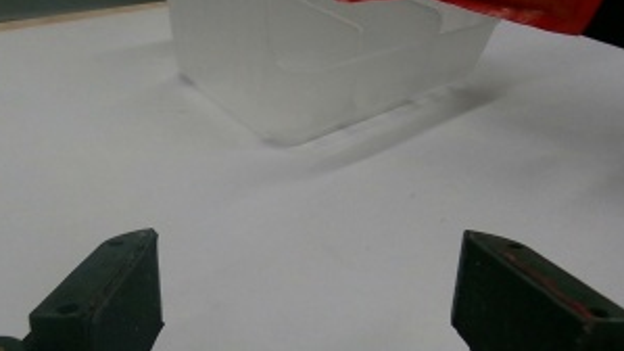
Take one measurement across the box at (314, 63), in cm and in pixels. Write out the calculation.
Physical size ≈ 22.9 cm
Edge pixels: (178, 63), (474, 63)
Apparent size = 474 - 178 = 296 px
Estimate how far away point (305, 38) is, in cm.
28.9
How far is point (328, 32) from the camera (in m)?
0.28
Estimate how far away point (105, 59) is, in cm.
34.2
